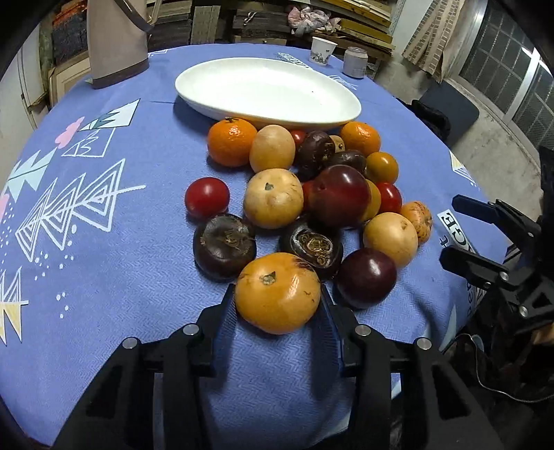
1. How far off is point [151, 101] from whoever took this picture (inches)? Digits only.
9.0
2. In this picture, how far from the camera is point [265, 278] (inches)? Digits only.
4.0
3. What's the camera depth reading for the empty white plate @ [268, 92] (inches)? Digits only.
10.4
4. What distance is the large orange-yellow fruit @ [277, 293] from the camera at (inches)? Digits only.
3.8
